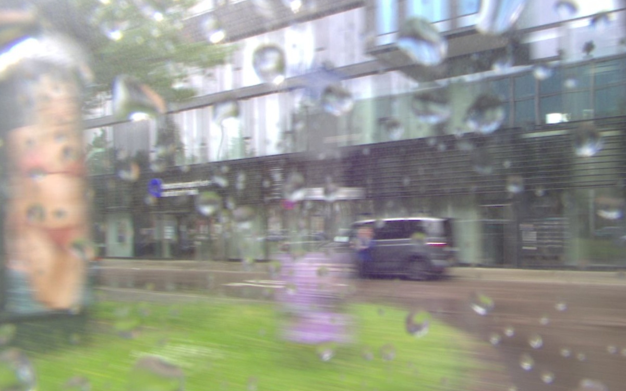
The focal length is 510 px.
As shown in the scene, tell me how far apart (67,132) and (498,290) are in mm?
9874

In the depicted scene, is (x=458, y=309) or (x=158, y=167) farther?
(x=158, y=167)

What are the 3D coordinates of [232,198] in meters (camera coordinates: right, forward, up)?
(-4.09, 27.53, -0.20)

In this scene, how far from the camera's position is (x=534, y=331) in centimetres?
760

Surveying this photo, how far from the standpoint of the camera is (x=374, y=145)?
21984 millimetres

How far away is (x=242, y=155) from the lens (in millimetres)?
27093

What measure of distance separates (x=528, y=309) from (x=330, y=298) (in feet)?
21.0

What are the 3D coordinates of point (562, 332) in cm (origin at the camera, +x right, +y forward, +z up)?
(385, 739, -203)

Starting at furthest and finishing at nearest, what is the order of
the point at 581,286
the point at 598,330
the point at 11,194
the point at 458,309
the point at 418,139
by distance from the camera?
the point at 418,139 → the point at 581,286 → the point at 458,309 → the point at 598,330 → the point at 11,194

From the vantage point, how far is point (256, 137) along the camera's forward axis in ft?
87.4

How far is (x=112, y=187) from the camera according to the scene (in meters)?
34.1

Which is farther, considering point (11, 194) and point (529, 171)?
point (529, 171)

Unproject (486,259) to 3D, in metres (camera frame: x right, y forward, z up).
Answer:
(6.75, 19.19, -2.39)

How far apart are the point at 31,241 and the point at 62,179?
2.83ft

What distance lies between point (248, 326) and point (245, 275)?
12172 mm

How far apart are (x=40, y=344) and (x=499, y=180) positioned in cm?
1816

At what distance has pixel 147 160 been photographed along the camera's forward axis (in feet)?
103

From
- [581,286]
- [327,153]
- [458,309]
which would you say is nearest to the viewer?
[327,153]

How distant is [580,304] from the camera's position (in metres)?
9.89

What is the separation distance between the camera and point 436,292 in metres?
12.8

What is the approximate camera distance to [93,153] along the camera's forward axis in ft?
26.1

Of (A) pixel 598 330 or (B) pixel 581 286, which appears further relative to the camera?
(B) pixel 581 286

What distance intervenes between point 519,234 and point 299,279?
593 inches
